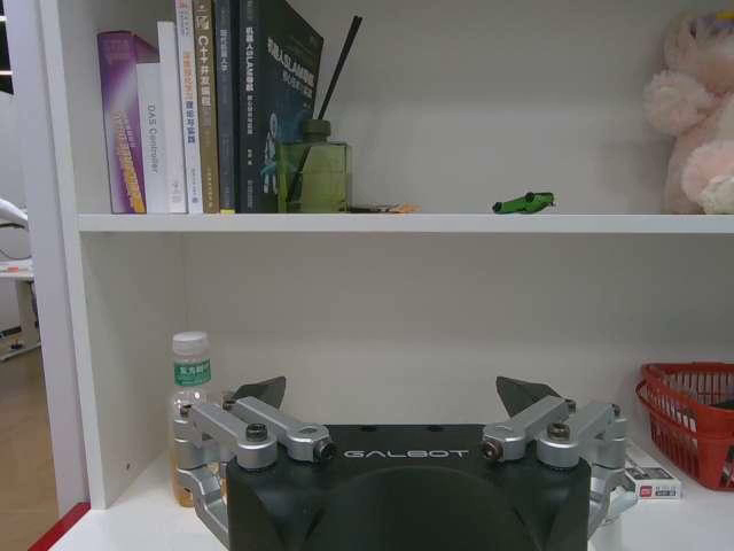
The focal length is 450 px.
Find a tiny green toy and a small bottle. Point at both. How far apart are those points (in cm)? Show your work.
Tiny green toy: pixel (531, 203), depth ≈ 58.0 cm
Small bottle: pixel (314, 165), depth ≈ 57.4 cm
Offset across the image ≈ 28.2 cm
Depth offset = 58.0 − 57.4 = 0.6 cm
Distance = √(offset across the image² + depth offset²) = √(28.2² + 0.6²) = 28.2 cm
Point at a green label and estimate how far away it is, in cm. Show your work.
Pixel: (187, 373)
Opposite edges: (175, 375), (210, 371)
Size in pixels = √((210 − 175)² + (375 − 371)²) = 35 px
Actual size ≈ 4.0 cm
Depth = focal length × actual size ÷ size in pixels = 450 × 4.0 ÷ 35 = 51.4 cm
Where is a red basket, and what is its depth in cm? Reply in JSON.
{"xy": [692, 431], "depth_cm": 57.5}
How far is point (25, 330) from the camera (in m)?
3.644
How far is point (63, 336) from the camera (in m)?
0.764
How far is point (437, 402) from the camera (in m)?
0.745
